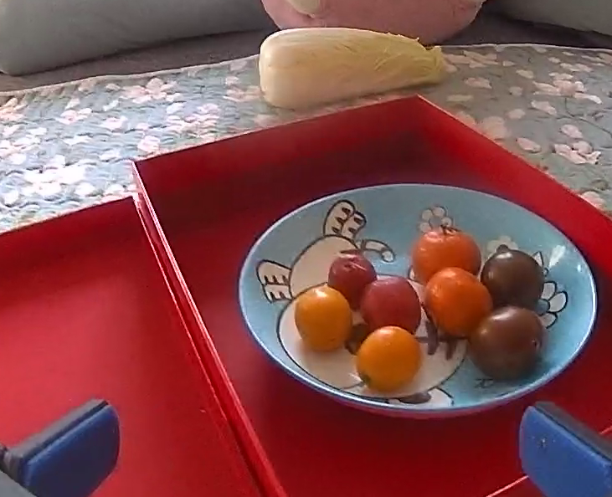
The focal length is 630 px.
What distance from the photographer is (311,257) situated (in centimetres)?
40.1

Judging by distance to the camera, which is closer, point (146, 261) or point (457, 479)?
point (457, 479)

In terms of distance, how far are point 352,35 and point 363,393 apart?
0.431 metres

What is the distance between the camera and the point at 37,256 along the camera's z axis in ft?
1.410

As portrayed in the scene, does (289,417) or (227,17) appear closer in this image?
(289,417)

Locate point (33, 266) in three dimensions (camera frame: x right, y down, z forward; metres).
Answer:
(-0.200, 0.012, 0.429)

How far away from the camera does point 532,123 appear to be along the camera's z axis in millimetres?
572

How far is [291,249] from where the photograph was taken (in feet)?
1.302

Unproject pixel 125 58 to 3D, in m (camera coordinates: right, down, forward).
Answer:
(-0.258, -0.270, 0.839)

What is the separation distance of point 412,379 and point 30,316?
0.816ft

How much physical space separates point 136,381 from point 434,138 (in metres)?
0.292

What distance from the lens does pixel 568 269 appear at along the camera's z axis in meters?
0.349

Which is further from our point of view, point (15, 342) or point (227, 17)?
point (227, 17)

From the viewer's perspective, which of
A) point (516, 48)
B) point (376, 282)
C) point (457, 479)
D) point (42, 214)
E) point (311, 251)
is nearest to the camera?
point (457, 479)

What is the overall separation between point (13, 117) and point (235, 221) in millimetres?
413

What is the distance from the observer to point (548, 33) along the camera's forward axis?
842 millimetres

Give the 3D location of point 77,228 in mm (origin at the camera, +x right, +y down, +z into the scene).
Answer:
(-167, -16, 437)

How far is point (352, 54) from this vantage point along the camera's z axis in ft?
2.028

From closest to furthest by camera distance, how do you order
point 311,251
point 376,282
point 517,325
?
point 517,325
point 376,282
point 311,251

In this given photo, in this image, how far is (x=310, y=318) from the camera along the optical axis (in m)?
0.333

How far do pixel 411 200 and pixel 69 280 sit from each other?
0.243 meters

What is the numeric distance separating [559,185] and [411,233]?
4.24 inches

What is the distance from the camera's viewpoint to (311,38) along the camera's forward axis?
0.616 metres
